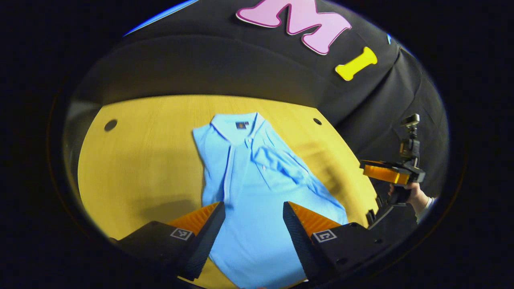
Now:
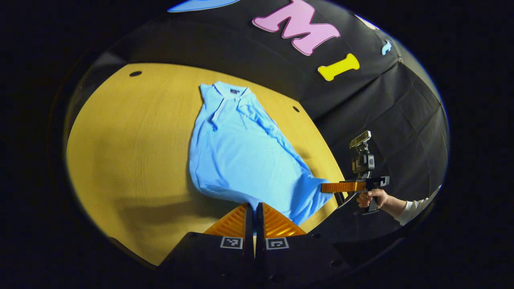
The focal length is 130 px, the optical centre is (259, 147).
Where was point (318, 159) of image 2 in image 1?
[351, 185]
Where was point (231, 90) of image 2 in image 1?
[237, 124]
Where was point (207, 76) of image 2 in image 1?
[200, 105]
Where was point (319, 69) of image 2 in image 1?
[337, 69]
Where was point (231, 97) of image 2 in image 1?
[239, 139]
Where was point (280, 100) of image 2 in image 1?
[296, 113]
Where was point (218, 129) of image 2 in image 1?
[235, 207]
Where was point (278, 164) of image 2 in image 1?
hidden
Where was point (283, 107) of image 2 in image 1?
[302, 122]
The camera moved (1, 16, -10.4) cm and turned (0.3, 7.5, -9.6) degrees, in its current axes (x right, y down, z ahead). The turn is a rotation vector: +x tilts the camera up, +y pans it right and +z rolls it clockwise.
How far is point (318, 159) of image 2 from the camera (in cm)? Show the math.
In image 1: (351, 185)
Lens distortion: too large to triangulate
Depth ≈ 53.2 cm
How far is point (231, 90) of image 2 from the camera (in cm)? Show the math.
In image 1: (237, 124)
Lens distortion: too large to triangulate
Depth ≈ 45.3 cm
